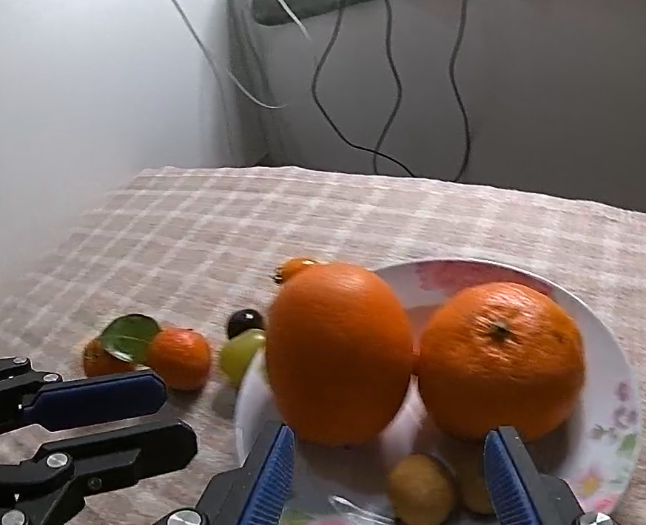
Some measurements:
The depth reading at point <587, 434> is 15.8 centimeters.
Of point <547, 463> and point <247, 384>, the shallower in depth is point <547, 463>.
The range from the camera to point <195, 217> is 43.1 centimeters.
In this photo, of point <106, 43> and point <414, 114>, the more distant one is point <414, 114>.
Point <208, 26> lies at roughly 65.8 centimeters from the camera.
